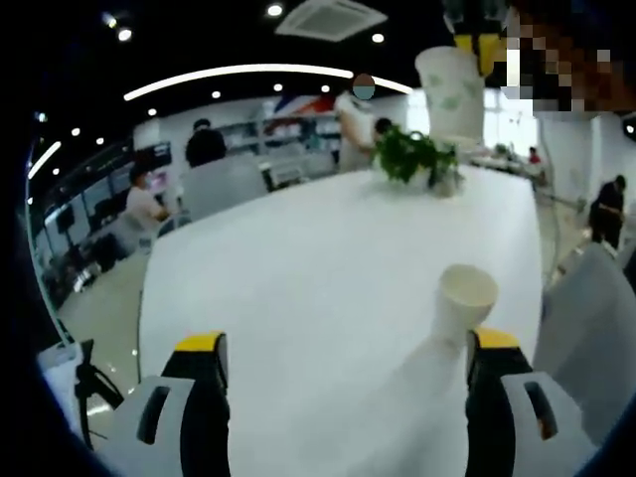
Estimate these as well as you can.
Q: What's the depth to the point at x=406, y=235?
A: 53.3cm
Q: I'd like the distance from the camera to the point at x=244, y=128.
A: 423.2cm
Q: checking depth order, the point at x=446, y=398 or the point at x=351, y=193 nearer the camera?
A: the point at x=446, y=398
Q: If I'm looking through this camera, how far away is the point at x=342, y=84?
A: 531.8cm
Q: What is the distance between the camera and the point at x=278, y=140?
A: 484.4cm
Q: i need the depth for the point at x=190, y=277
A: 43.6cm
Q: how far the point at x=406, y=235 from the point at x=446, y=398
A: 41.7cm
Q: Give an estimate of the distance between the point at x=351, y=193 and the point at x=190, y=277.
A: 72.7cm
